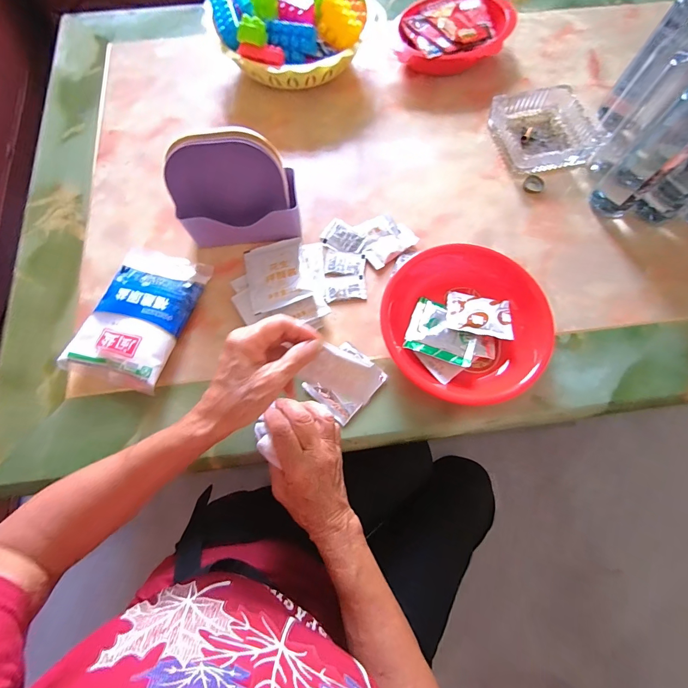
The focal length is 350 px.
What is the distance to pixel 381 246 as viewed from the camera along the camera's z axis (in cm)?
46.6

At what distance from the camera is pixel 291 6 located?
1.604 feet

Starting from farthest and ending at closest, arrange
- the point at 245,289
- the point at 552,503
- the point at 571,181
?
the point at 552,503, the point at 571,181, the point at 245,289

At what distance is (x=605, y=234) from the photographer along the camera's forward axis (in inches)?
18.84

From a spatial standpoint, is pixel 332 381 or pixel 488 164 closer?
pixel 332 381

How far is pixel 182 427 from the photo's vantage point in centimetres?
28.2

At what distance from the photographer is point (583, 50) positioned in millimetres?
594

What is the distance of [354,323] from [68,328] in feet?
1.155

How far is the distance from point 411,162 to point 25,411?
591mm

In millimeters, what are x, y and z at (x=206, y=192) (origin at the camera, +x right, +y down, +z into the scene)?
(-159, -175, 409)

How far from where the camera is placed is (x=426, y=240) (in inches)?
18.82

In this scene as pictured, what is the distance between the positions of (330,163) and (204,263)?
0.757 feet

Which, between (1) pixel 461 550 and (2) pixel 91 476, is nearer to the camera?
(2) pixel 91 476

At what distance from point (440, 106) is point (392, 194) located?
188mm

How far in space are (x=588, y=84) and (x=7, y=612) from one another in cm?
91.0

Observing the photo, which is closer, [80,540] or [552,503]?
[80,540]

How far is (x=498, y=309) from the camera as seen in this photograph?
0.429 meters

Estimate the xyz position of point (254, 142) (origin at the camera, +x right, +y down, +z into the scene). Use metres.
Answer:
(-0.098, -0.221, 0.385)

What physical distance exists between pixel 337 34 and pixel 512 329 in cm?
48.0

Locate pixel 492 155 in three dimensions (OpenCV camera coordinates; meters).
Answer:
(0.221, -0.280, 0.524)

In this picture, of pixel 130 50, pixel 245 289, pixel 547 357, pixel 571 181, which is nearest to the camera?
pixel 547 357

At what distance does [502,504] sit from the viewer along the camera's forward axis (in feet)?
2.786

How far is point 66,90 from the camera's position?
563 millimetres
